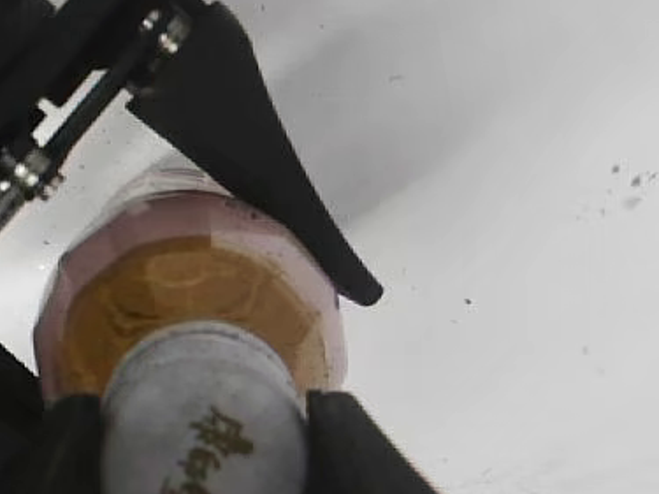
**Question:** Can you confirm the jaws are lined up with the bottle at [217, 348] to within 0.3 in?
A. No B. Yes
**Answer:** A

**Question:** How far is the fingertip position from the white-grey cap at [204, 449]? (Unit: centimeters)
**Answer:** 1.0 cm.

